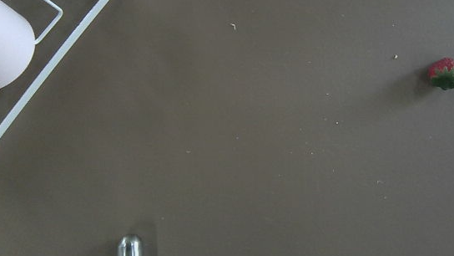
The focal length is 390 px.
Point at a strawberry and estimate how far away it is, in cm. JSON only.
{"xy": [444, 72], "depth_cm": 39.1}
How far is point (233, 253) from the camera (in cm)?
38.2
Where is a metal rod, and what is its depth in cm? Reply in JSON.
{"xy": [129, 249], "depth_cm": 36.1}
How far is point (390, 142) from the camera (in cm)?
40.6
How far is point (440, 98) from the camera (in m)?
0.41
